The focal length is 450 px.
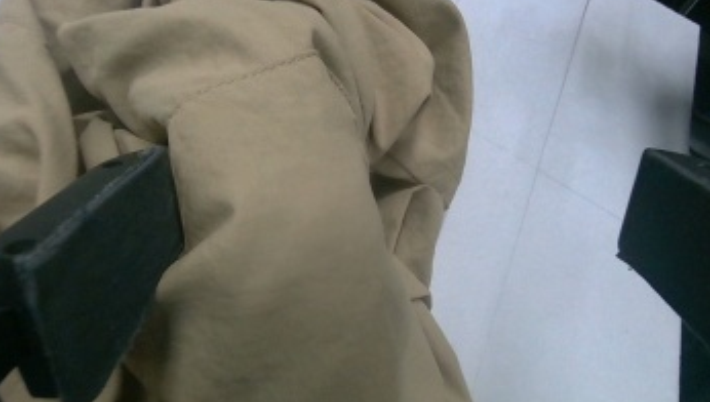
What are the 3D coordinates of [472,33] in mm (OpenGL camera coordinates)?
(82, 116, -306)

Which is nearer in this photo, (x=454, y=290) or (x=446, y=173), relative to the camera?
(x=446, y=173)

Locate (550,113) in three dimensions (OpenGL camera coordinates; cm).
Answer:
(13.1, 5.8, -29.1)

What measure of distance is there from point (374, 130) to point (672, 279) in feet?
0.352

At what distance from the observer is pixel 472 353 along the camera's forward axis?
8.06 inches

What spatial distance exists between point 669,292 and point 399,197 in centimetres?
11.7

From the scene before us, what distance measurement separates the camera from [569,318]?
0.745ft

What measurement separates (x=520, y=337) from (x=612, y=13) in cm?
30.0

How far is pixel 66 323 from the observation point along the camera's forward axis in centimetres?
6.2

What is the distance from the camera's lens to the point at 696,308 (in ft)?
0.232

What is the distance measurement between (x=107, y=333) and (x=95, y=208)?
20 millimetres

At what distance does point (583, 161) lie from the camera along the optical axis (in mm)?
281

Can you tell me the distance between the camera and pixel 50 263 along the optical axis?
0.059 m

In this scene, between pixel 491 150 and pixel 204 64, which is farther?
pixel 491 150

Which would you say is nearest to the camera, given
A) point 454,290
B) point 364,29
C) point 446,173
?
point 364,29

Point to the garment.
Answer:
(278, 214)

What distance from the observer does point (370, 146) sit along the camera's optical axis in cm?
16.5

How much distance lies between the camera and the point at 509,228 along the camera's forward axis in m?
0.242
